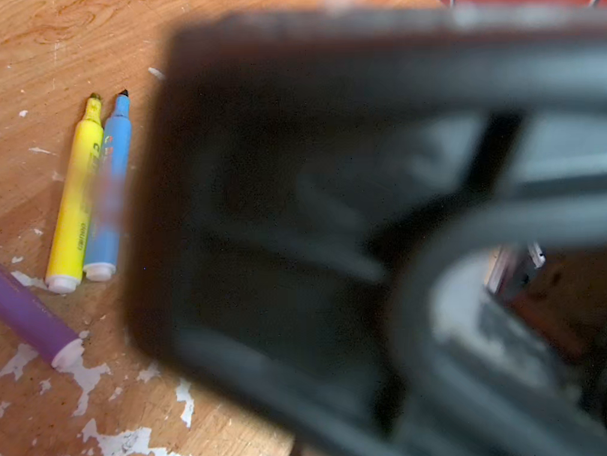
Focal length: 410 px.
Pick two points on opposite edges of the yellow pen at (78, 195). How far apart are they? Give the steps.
True size: about 12.1 cm
Endpoints: (60, 293), (97, 95)
Size in the image = sqrt((97 - 60)^2 + (293 - 95)^2) = 201 px
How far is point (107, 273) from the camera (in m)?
0.218
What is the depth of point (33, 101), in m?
0.252
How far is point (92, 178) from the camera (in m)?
0.236
